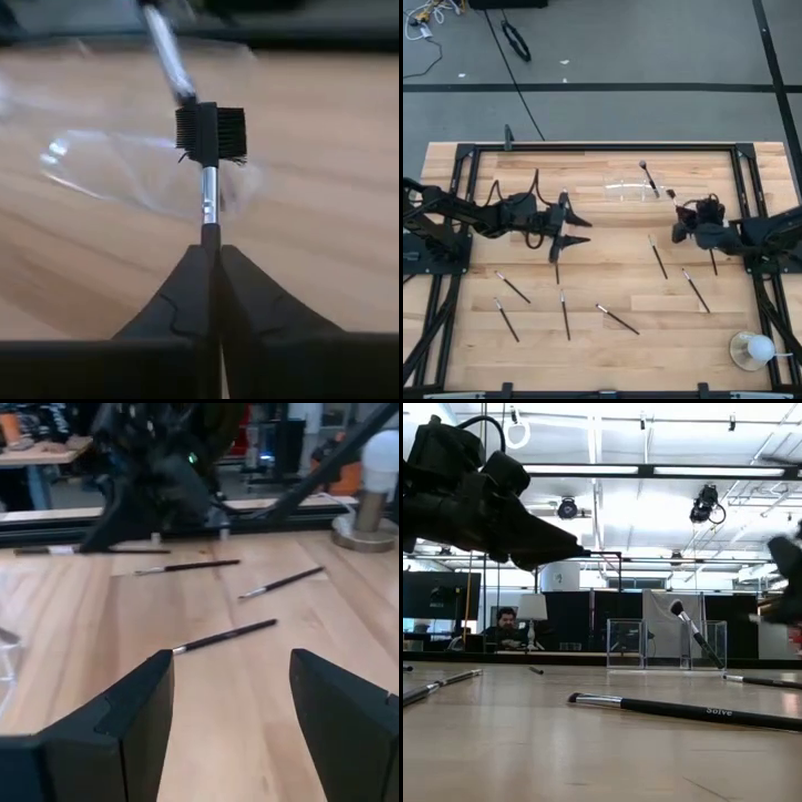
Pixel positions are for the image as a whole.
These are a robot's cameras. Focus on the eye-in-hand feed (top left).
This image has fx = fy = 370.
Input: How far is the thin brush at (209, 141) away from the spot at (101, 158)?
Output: 7.1 inches.
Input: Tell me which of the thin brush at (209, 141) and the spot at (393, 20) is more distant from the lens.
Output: The spot at (393, 20).
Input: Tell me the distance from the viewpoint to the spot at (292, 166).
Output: 9.6 inches.
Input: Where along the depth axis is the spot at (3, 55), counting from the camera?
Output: 19.2 inches.
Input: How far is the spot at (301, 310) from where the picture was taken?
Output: 2.8 inches.
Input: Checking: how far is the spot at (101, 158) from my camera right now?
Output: 11.5 inches.
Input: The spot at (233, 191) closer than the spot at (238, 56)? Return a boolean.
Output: True
